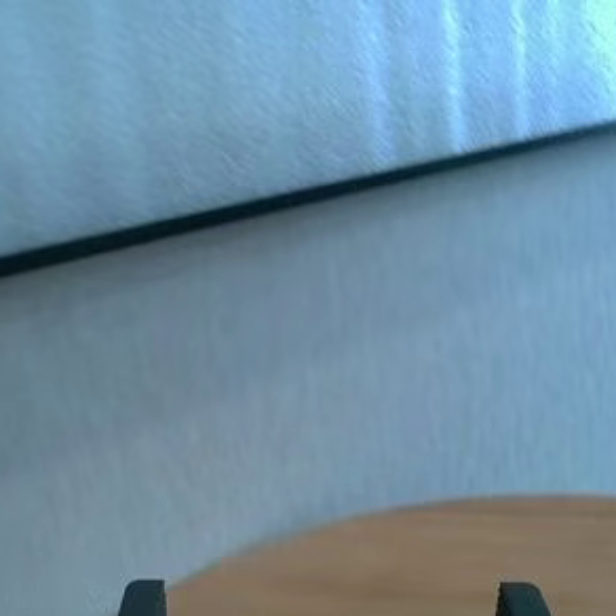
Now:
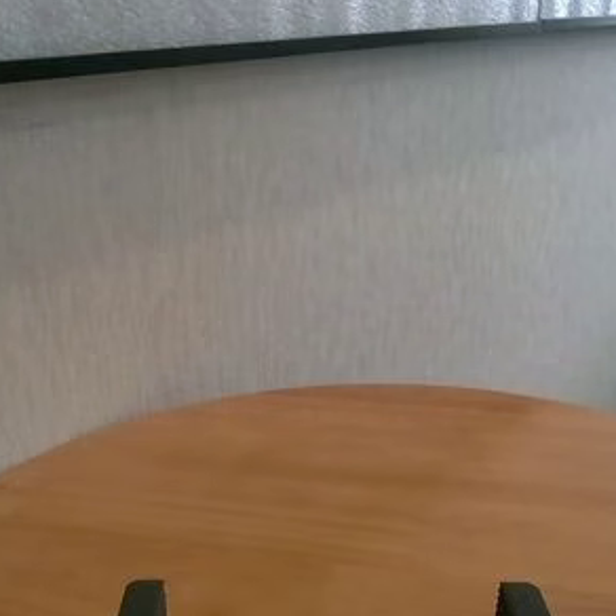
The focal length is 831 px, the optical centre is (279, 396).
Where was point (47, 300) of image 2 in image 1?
[176, 436]
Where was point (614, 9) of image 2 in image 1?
out of view
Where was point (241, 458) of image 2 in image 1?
[370, 582]
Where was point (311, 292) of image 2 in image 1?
[435, 403]
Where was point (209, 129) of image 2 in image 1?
[322, 260]
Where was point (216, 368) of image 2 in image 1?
[344, 486]
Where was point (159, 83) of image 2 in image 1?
[271, 224]
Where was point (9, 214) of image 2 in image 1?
[138, 360]
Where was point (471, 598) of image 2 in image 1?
out of view
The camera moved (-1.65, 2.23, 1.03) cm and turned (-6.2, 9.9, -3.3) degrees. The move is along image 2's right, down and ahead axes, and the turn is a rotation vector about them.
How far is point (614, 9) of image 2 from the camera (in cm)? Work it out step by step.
In image 1: out of view, so can't triangulate
Estimated depth ≈ 99.2 cm
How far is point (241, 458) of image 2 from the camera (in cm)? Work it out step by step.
In image 1: (370, 582)
Lens distortion: small
Corrected for the turn = (370, 582) rotated by (6.2, -9.9, 3.3) degrees = (218, 490)
Parallax in y = 490 - 458 = 32 px
Pixels from centre = 490 - 396 = 94 px
Depth = (focal length × move down - pixels from centre × move ahead) / parallax = (831 × 2.23 - 94 × 1.03) / 32 = (1853.13 - 96.82) / 32 = 1756.31 / 32 = 54.9 cm
